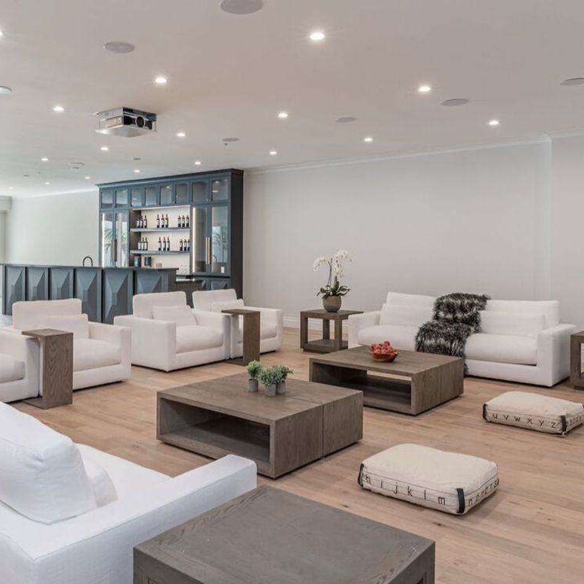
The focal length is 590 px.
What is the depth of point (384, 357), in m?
5.027
